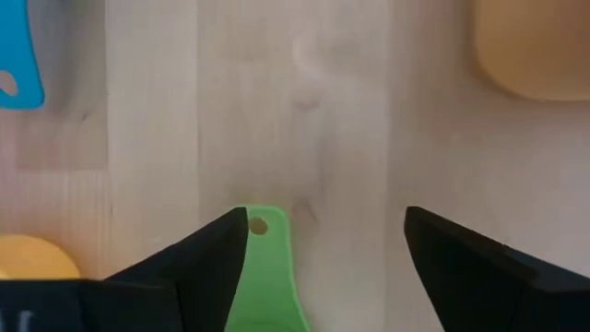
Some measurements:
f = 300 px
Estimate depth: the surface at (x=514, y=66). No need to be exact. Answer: The surface at (x=514, y=66) sits about 144mm away.
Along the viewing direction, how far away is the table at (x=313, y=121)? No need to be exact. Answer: It's 149mm away.
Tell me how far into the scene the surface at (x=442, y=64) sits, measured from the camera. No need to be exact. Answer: I'd say 147mm.
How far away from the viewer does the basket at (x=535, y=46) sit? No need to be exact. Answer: About 143mm from the camera.
